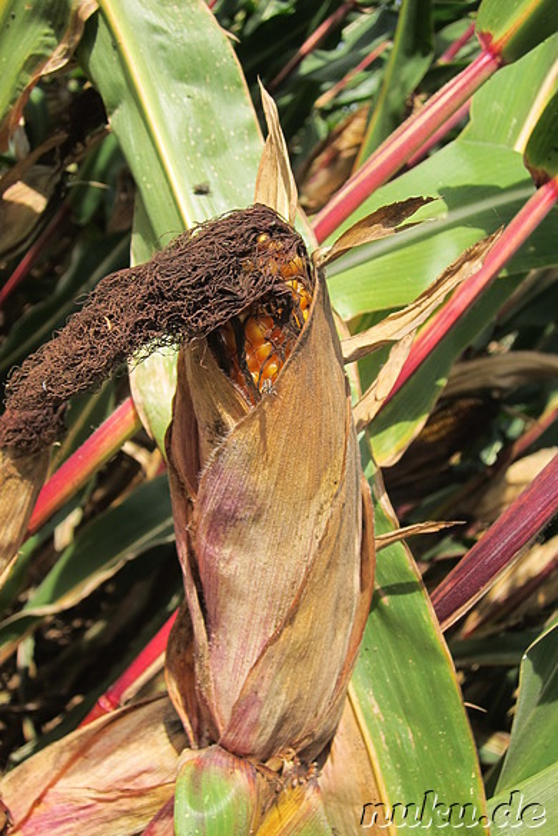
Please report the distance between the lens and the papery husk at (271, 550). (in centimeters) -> approx. 43.8 centimeters
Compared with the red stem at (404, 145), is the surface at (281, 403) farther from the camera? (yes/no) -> no
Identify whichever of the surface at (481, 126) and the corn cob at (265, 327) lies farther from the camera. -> the surface at (481, 126)
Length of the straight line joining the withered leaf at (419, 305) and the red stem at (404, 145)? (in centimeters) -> approx. 13.9 centimeters
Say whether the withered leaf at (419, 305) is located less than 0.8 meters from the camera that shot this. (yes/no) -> yes
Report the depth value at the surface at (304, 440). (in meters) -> approx. 0.425 meters
